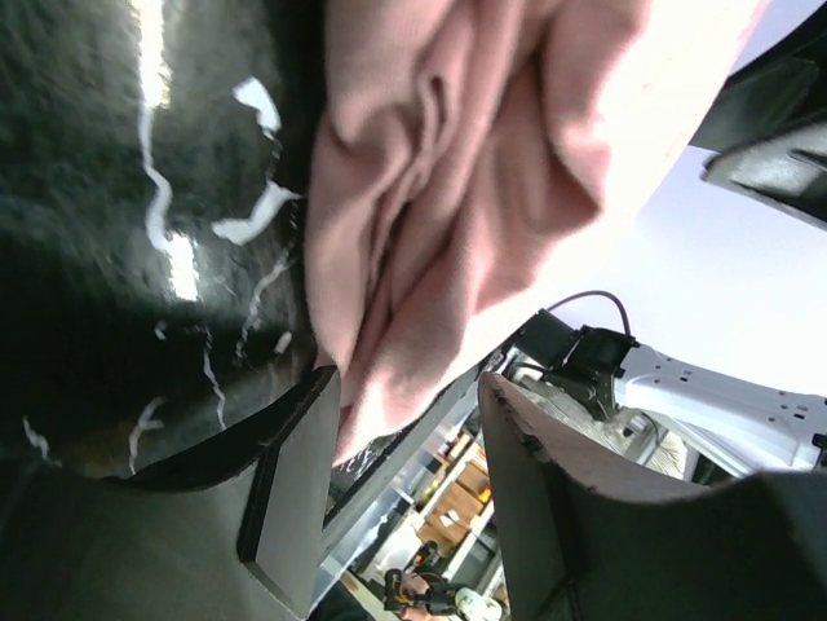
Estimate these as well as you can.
In the left-right direction, the pink cloth seen at (498, 135) is displaced from the claw by 17 millimeters right.
From the viewpoint of this photo, the pink cloth seen at (498, 135) is 91 millimeters away.
